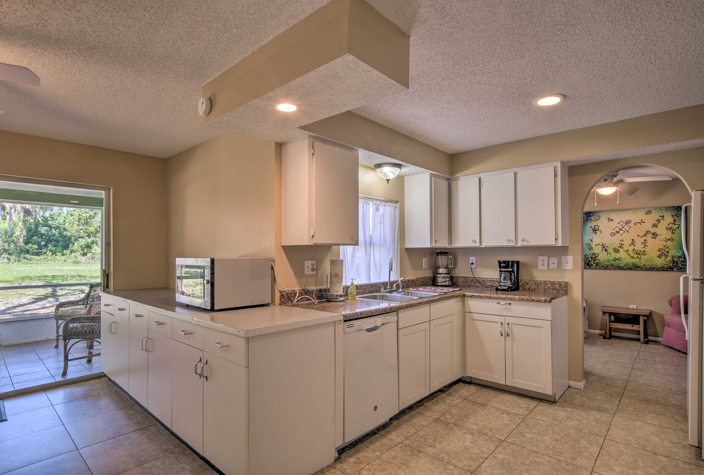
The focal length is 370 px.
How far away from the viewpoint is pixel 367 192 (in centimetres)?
363

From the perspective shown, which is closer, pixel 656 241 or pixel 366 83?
pixel 366 83

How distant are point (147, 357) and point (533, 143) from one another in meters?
3.80

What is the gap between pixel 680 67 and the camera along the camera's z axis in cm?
217

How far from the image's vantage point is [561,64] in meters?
2.12

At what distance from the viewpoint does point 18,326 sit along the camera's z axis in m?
3.28

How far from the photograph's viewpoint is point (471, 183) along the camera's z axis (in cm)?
397

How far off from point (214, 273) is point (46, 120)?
6.60 ft

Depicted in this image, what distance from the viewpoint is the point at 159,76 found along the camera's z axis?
2193 millimetres

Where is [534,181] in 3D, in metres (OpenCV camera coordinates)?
(1.75, -0.54, 3.53)

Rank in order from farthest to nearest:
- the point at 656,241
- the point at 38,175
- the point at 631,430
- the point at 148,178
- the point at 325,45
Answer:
the point at 656,241 → the point at 148,178 → the point at 38,175 → the point at 631,430 → the point at 325,45

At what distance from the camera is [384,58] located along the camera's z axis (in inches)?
65.1

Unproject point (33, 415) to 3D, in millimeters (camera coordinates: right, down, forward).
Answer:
(-2432, 1358, 2807)

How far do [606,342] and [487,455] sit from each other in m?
3.89

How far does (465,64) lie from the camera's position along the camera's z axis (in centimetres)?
211

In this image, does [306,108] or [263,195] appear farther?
[263,195]

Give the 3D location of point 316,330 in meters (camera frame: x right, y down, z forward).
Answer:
(-0.21, 0.54, 2.14)

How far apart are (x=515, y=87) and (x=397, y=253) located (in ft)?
6.59

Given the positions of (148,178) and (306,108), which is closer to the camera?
(306,108)

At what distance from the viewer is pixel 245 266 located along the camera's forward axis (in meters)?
2.51

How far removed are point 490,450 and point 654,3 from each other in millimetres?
2525

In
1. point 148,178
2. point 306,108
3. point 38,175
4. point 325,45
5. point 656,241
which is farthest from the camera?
point 656,241

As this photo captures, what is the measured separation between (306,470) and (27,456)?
1.76m
